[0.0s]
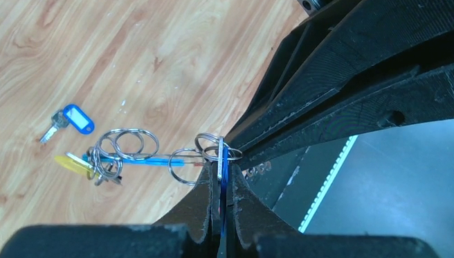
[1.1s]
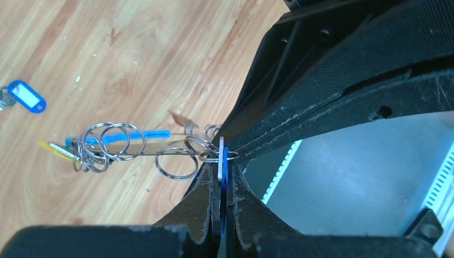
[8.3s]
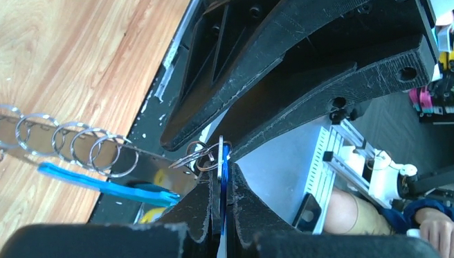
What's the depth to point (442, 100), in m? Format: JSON {"estimate_m": 3.784}
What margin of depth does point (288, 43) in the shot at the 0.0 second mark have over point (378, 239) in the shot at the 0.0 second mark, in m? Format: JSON {"estimate_m": 0.128}
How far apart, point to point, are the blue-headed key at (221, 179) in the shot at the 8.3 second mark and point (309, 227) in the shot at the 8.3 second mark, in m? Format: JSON {"estimate_m": 0.694}
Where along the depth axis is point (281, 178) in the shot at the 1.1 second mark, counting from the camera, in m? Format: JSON {"estimate_m": 0.509}
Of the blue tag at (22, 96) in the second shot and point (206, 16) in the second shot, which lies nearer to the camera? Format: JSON {"estimate": "blue tag at (22, 96) in the second shot"}
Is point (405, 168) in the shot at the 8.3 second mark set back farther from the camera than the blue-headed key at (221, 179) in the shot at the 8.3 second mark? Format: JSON {"estimate": true}
